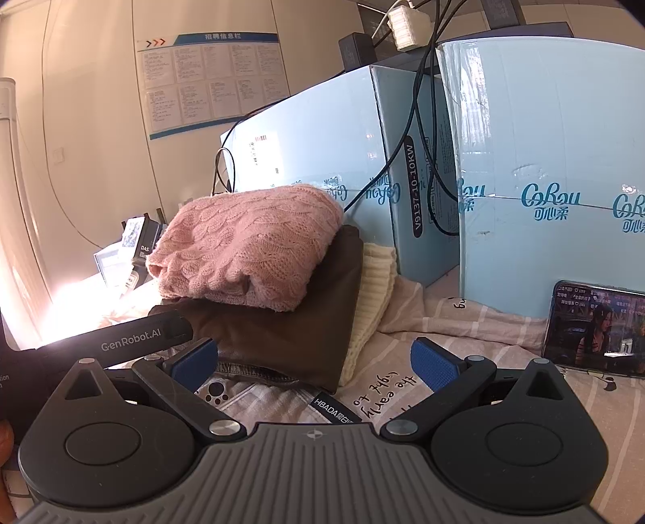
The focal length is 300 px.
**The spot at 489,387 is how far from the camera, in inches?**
2.9

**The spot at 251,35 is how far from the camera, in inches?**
70.6

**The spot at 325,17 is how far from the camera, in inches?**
84.5

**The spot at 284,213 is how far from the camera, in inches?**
10.7

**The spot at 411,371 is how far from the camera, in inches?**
9.2

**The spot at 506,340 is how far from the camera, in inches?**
8.6

